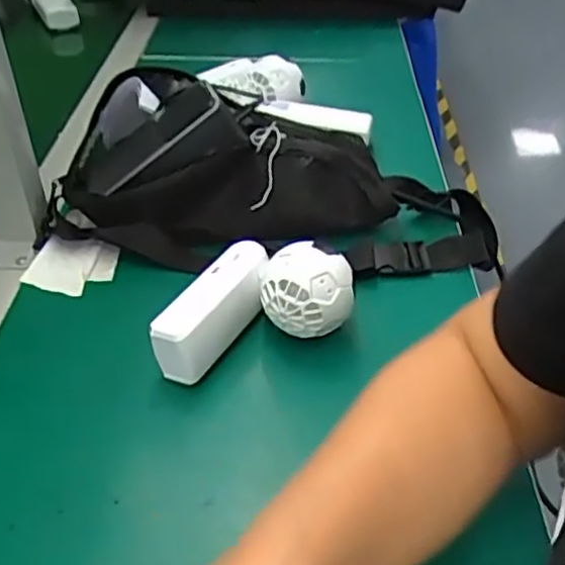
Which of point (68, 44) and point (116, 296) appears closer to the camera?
point (116, 296)

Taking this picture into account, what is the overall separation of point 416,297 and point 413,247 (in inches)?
1.59

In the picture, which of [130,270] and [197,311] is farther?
[130,270]

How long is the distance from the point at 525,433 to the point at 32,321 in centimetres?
34.8

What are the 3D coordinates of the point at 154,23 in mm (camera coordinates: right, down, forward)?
(-190, -383, 1034)

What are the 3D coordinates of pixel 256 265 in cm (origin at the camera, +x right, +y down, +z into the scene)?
(-1.8, -1.2, 47.3)

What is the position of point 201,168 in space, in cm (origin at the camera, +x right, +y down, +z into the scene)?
(-6.4, -9.0, 54.8)

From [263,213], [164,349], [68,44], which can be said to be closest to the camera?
[164,349]

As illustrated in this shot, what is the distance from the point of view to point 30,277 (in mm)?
528

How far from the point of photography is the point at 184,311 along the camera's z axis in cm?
43.3

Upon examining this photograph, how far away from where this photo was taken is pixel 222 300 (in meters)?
0.445

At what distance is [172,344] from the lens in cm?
42.2

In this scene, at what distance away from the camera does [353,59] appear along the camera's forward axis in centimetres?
95.3

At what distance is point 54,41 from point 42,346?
0.729 metres

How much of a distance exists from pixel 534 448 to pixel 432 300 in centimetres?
22.5

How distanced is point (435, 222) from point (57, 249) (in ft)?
1.046

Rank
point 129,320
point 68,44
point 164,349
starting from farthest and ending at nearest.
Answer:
point 68,44 → point 129,320 → point 164,349

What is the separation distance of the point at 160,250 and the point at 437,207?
9.22 inches

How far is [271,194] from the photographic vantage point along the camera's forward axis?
556mm

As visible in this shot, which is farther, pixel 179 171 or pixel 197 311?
pixel 179 171

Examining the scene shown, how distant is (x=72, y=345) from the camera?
485 mm

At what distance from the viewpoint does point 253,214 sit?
21.93 inches

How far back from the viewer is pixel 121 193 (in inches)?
21.34
